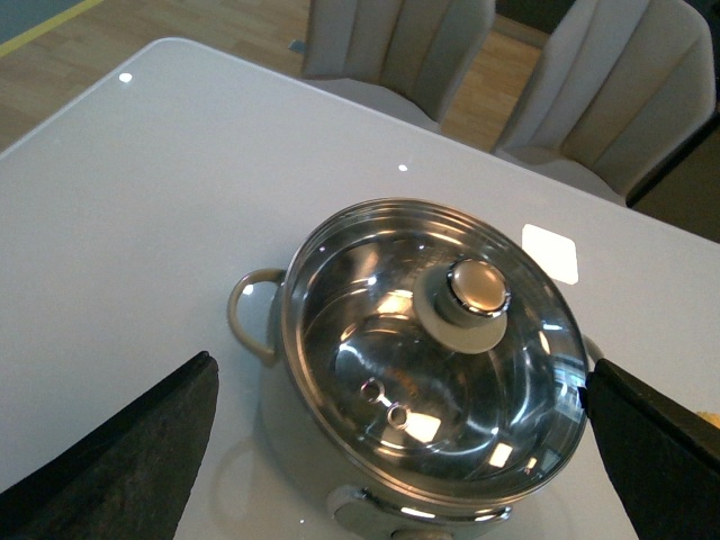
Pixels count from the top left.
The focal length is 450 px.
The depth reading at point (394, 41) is fifty-one inches.
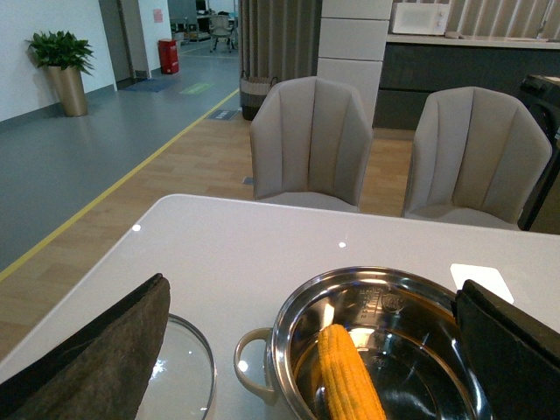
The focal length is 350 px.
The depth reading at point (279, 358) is thirteen inches.
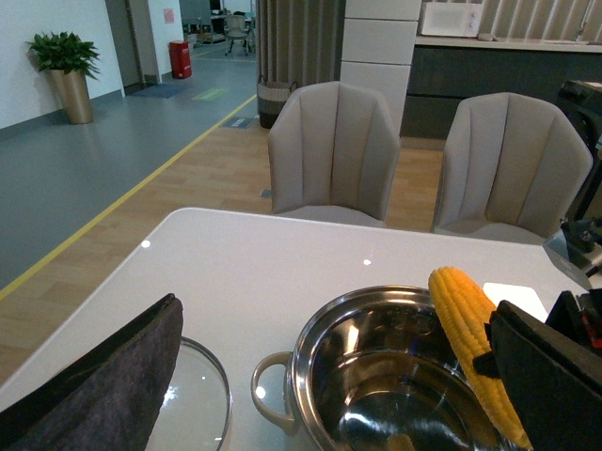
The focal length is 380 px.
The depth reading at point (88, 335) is twenty-two inches.
